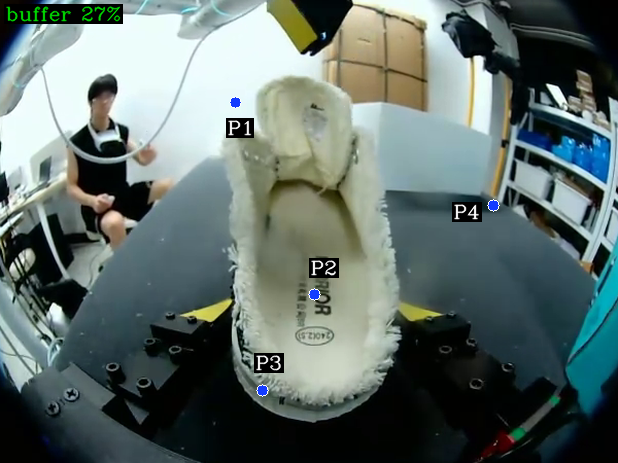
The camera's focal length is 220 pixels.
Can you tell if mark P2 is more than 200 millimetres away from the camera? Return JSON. {"result": false}
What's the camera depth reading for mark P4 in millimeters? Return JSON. {"result_mm": 332}
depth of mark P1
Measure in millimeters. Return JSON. {"result_mm": 1240}
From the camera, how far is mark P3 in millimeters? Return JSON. {"result_mm": 65}
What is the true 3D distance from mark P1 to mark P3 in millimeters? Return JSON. {"result_mm": 1574}
